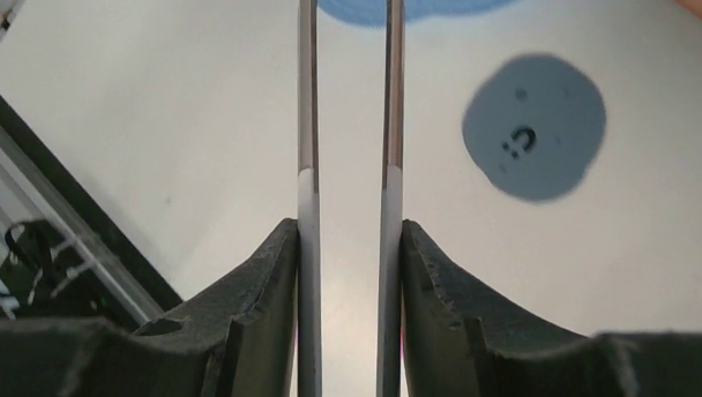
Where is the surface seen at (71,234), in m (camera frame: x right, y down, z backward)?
(-0.236, 0.030, -0.422)

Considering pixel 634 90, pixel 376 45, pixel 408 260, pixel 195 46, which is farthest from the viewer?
pixel 195 46

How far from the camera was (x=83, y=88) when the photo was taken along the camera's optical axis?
0.42 m

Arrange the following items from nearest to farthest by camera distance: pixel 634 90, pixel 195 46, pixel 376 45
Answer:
pixel 634 90
pixel 376 45
pixel 195 46

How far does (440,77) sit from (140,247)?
0.885ft

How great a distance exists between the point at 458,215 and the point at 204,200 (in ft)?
0.63

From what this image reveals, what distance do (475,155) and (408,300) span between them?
0.734ft

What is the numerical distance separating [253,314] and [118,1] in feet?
1.34

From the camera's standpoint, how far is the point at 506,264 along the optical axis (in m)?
0.32

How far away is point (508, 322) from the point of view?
77mm

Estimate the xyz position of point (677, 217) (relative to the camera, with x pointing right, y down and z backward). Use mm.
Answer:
(189, 11, -284)

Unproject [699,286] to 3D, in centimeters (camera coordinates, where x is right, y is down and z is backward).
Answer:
(20.0, 5.1, -28.3)

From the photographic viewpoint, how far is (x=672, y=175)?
0.931ft

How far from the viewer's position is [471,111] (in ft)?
1.04

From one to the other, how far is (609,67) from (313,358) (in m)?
0.26

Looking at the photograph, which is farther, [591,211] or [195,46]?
[195,46]

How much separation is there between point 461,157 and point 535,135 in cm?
4.7

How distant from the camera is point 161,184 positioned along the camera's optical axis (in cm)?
39.6

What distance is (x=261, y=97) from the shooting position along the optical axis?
0.36 m

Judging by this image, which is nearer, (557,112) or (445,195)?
(557,112)

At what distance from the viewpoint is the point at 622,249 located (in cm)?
29.5

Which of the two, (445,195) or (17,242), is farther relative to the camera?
(17,242)

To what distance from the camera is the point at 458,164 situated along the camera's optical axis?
1.057ft
